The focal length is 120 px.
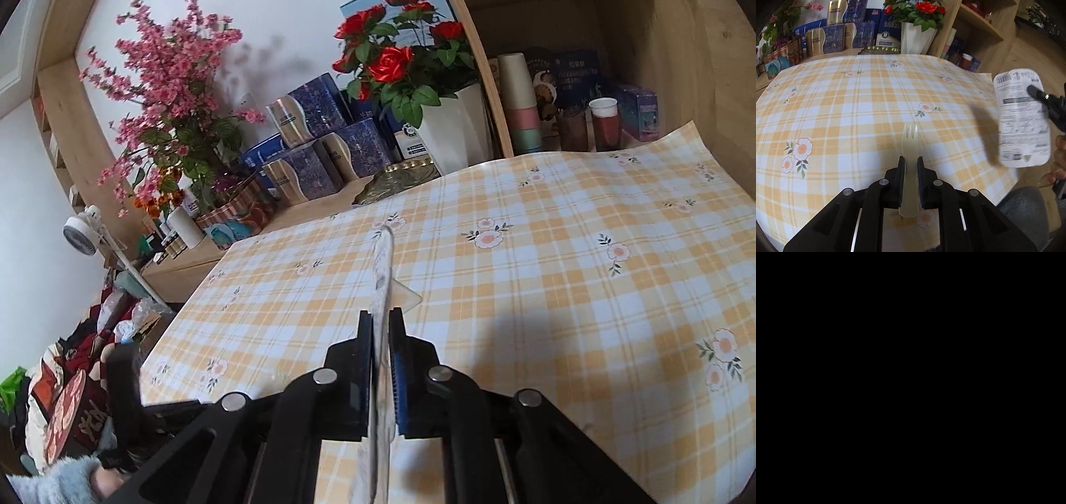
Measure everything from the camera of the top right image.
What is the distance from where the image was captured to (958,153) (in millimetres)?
188

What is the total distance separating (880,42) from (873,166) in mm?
730

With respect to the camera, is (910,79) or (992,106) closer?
(910,79)

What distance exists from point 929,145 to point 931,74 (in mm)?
281

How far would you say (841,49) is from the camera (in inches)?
17.80

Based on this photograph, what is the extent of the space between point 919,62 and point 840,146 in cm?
43.3

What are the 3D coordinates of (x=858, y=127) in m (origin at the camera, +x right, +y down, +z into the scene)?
(-0.079, -0.002, 0.171)

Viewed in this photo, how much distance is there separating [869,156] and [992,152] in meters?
0.24

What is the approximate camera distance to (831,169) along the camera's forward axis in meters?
0.12

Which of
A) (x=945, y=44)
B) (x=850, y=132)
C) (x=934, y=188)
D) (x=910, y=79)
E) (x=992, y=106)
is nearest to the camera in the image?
(x=934, y=188)

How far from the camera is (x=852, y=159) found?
0.14 m

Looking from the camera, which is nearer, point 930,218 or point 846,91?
point 930,218

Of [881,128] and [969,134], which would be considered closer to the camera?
[881,128]

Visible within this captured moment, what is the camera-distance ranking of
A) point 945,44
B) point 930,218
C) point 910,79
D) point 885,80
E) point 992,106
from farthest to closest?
point 945,44
point 992,106
point 910,79
point 885,80
point 930,218

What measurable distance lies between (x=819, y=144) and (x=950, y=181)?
196mm

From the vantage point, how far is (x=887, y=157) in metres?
0.15

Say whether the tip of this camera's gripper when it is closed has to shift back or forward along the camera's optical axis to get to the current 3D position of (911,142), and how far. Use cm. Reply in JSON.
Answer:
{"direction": "forward", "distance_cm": 2.3}

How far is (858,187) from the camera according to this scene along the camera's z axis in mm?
118

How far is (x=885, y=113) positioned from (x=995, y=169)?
9.46 inches

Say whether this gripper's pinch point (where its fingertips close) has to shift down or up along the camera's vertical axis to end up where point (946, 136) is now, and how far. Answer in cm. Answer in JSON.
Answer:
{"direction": "up", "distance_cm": 2.2}

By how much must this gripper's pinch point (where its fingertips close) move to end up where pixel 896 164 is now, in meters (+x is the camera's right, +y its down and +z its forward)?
(-0.018, 0.012, 0.020)

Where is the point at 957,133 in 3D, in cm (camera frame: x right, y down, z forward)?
(9.0, 0.9, 21.7)

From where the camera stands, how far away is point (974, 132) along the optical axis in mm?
234

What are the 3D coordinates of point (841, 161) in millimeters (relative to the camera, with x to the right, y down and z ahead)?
(-89, 42, 131)

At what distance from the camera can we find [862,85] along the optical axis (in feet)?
0.79

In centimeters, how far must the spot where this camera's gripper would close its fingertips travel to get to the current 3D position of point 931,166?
4.7

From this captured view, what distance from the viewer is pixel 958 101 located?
11.73 inches
